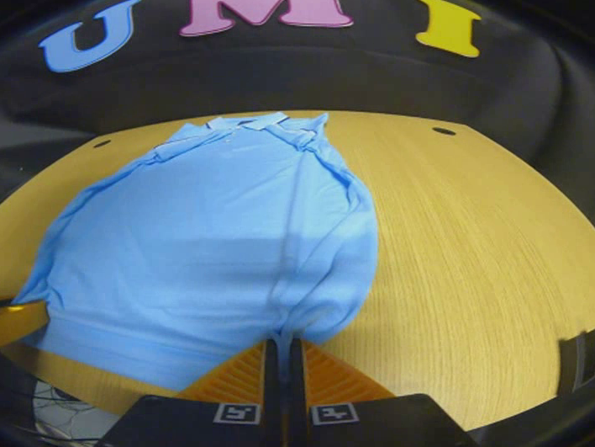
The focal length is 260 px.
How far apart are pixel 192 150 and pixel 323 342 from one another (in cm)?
40.6

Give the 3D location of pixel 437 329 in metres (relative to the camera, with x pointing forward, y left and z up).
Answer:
(0.144, -0.102, -0.080)

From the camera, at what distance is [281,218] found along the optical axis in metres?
0.243

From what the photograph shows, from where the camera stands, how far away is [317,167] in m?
0.328

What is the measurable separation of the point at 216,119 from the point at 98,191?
1.143 ft

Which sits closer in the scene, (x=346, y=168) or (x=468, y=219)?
(x=468, y=219)

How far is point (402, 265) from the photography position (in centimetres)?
19.3

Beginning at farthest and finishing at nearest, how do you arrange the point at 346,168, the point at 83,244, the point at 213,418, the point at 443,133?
the point at 443,133 > the point at 346,168 > the point at 83,244 > the point at 213,418

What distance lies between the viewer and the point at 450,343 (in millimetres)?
133

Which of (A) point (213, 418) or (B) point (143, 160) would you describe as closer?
(A) point (213, 418)

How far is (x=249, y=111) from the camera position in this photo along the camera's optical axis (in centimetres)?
65.6

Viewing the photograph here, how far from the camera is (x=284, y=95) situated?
0.603 m

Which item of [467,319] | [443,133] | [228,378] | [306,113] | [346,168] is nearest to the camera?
[228,378]

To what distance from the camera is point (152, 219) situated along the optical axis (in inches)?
9.74

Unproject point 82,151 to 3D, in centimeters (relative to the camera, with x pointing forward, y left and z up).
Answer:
(55.4, 69.0, 30.9)

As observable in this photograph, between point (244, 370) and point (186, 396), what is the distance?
34mm

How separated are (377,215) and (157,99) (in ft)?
2.366

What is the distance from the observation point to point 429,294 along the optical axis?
0.552ft

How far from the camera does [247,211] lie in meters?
0.254

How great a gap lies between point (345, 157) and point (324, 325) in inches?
10.98

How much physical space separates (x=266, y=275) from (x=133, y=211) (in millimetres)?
202

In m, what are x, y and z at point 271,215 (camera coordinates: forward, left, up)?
(0.248, 0.026, 0.009)
